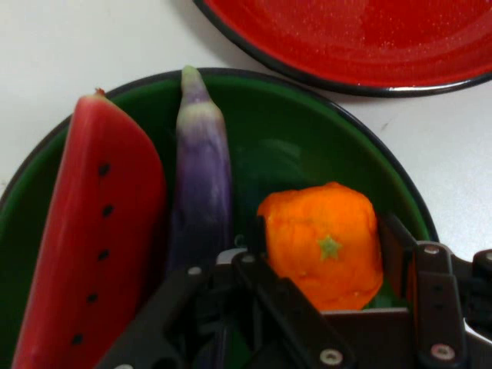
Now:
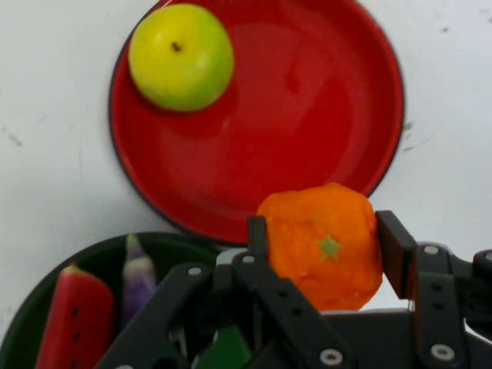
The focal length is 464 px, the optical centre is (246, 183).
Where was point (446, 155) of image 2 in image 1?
out of view
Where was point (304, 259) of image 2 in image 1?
moved
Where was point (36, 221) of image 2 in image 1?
[40, 57]
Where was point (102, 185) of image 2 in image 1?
[138, 5]
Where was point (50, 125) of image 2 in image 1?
out of view
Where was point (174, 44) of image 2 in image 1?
out of view
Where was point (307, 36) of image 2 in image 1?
out of view
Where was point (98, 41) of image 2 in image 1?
out of view
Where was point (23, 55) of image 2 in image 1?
out of view
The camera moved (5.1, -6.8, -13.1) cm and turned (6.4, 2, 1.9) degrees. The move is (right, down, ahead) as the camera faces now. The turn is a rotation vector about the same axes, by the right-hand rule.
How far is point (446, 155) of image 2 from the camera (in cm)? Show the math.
In image 1: out of view, so can't triangulate
Depth ≈ 39.2 cm
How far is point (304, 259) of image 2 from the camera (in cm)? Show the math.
In image 1: it moved, so can't triangulate
Depth ≈ 17.5 cm
